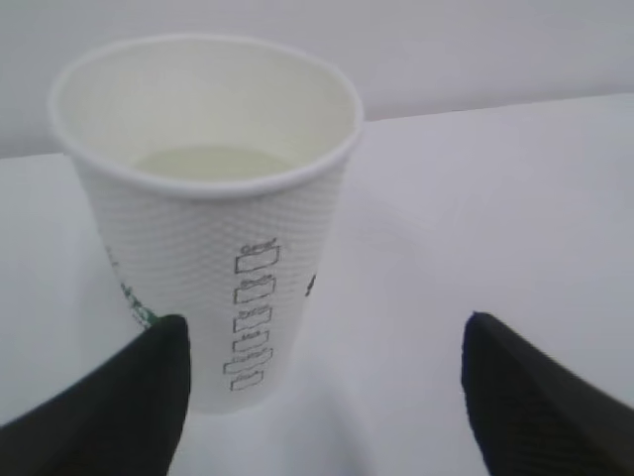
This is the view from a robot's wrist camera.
Q1. Check whether the distance from the camera to the paper cup seen at 208,213 exceeds 22 centimeters.
A1. no

Q2. depth from camera for the spot at 232,446
[cm]
A2. about 17.8 centimeters

Q3. Please estimate how far the spot at 76,444 lies from the paper cup seen at 208,213. [cm]
A3. about 5.7 centimeters

Q4. the spot at 211,169 vs the spot at 439,198, which is further away
A4. the spot at 439,198

Q5. I want to know how far the spot at 218,191 is from the spot at 232,446. [cm]
A5. about 11.1 centimeters

Q6. Looking at this photo, what's the depth of the spot at 218,191? [cm]
A6. about 11.0 centimeters

Q7. Q: distance between the spot at 32,234 and the spot at 439,198? [cm]
A7. about 23.6 centimeters

Q8. distance the spot at 174,27 and the spot at 211,169
[cm]
A8. about 17.8 centimeters

